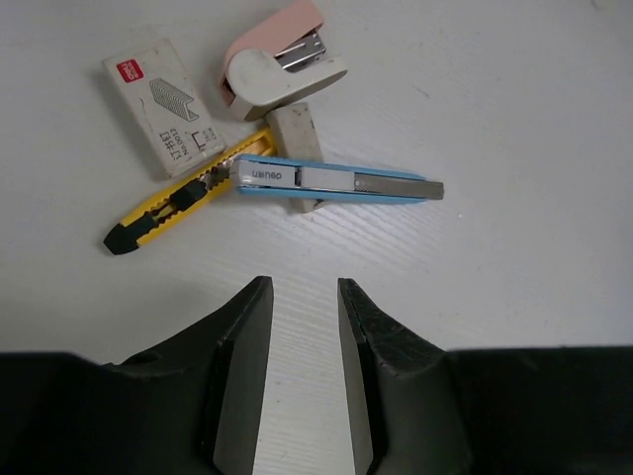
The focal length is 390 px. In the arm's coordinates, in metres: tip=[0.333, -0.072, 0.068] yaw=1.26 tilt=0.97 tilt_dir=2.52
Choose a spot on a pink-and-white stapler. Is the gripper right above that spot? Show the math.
Pink-and-white stapler: pixel (275, 64)
Going straight down, the gripper lands at: (263, 276)
Offset right in the image ≈ -0.002 m
Offset up in the image ≈ 0.099 m
Image right, in the arm's axes = (cos(yaw), sin(yaw)) = (cos(1.26), sin(1.26)) = (0.306, 0.952)
Image up, in the arm's axes = (-sin(yaw), cos(yaw)) = (-0.952, 0.306)
Move = offset right * image right + offset up * image up = -0.002 * (0.306, 0.952) + 0.099 * (-0.952, 0.306) = (-0.095, 0.028) m
Goal = tip + move = (0.333, -0.072) + (-0.095, 0.028) = (0.238, -0.044) m
Distance to move = sqrt((-0.095)^2 + 0.028^2) = 0.099 m
Lined up (within 0.02 m)? 0.099 >= 0.02, so no
